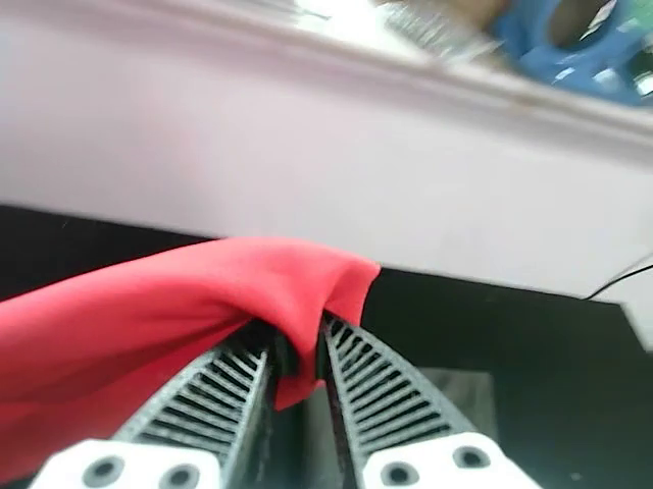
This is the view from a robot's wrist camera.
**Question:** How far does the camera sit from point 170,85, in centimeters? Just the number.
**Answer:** 37.3

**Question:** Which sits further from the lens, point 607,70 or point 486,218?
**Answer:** point 486,218

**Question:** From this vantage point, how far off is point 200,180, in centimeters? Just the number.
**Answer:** 45.7

